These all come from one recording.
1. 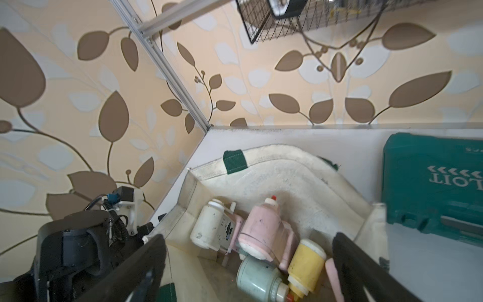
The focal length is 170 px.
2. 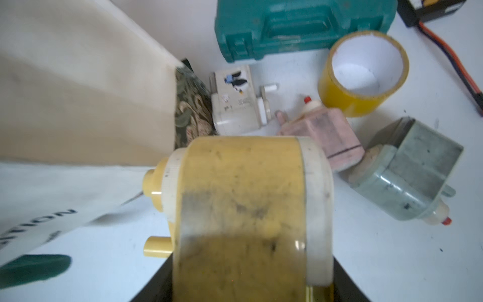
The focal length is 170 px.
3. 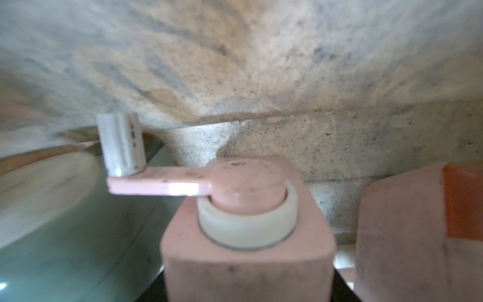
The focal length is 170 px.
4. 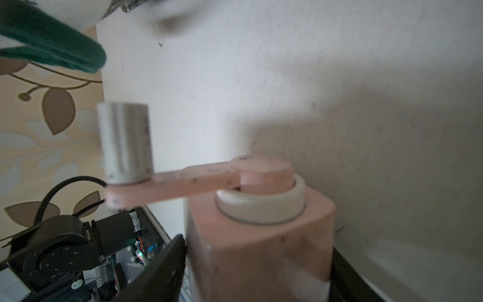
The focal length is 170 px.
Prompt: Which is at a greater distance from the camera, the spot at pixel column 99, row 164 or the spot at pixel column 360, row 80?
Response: the spot at pixel column 99, row 164

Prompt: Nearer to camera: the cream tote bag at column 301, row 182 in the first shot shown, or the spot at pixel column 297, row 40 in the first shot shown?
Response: the cream tote bag at column 301, row 182 in the first shot shown

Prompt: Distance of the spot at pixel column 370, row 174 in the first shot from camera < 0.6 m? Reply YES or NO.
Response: YES

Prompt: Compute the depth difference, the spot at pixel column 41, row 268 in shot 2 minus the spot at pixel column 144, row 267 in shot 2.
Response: -0.084 m

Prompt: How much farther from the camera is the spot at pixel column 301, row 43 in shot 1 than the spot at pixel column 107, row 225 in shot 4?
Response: 0.106 m

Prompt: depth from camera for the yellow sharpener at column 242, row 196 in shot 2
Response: 0.063 m

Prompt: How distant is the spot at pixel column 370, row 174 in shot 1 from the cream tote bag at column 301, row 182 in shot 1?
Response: 0.235 m

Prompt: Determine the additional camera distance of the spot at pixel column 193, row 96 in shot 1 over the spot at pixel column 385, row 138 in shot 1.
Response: 0.269 m

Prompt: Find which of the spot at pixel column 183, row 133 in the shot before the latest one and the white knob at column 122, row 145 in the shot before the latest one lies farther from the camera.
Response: the spot at pixel column 183, row 133 in the shot before the latest one

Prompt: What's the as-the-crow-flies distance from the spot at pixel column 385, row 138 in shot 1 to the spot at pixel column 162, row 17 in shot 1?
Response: 0.724 m

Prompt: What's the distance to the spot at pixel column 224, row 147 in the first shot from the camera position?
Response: 0.703 m

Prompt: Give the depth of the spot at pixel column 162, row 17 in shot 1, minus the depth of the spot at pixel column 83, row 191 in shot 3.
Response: 0.450 m

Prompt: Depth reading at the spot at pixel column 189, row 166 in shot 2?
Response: 0.067 m

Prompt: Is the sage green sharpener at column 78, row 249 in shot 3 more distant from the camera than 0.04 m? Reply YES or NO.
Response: YES

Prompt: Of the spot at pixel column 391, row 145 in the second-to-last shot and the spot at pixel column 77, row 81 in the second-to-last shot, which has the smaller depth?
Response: the spot at pixel column 77, row 81 in the second-to-last shot

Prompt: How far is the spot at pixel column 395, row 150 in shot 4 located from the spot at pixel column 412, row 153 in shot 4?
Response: 0.006 m

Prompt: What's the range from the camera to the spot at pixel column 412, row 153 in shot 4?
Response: 0.071 m

